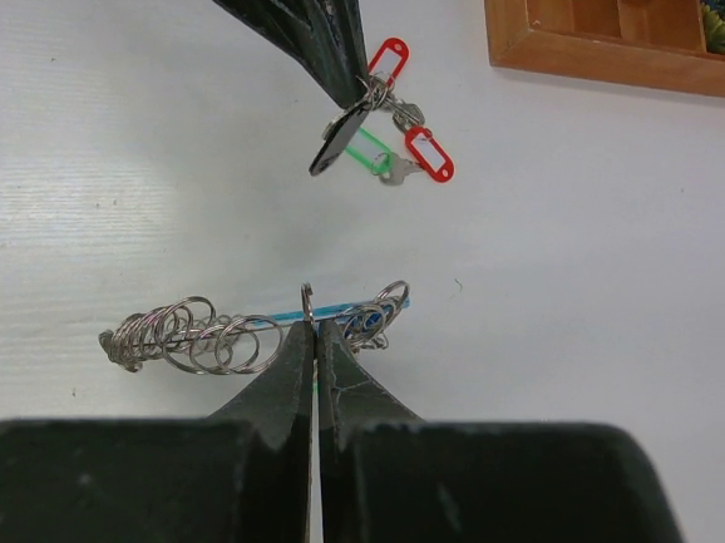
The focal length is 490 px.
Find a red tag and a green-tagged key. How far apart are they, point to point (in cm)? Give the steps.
Red tag: pixel (433, 159), depth ~ 36.9 cm
Green-tagged key: pixel (366, 148), depth ~ 35.7 cm
Difference in the image plane ~ 5.1 cm
Depth difference = 36.9 - 35.7 = 1.2 cm
Straight-line distance = sqrt(difference in the image plane**2 + depth difference**2) = sqrt(5.1**2 + 1.2**2) = 5.2 cm
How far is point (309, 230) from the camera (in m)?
0.34
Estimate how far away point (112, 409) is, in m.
0.29
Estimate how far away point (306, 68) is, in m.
0.20
